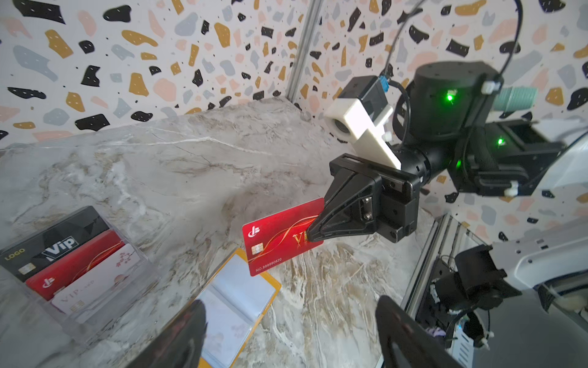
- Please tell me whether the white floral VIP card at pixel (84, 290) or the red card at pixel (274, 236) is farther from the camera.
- the white floral VIP card
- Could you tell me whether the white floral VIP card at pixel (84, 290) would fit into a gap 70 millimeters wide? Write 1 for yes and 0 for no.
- 1
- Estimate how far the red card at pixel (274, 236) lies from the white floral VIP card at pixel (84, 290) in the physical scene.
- 0.259 meters
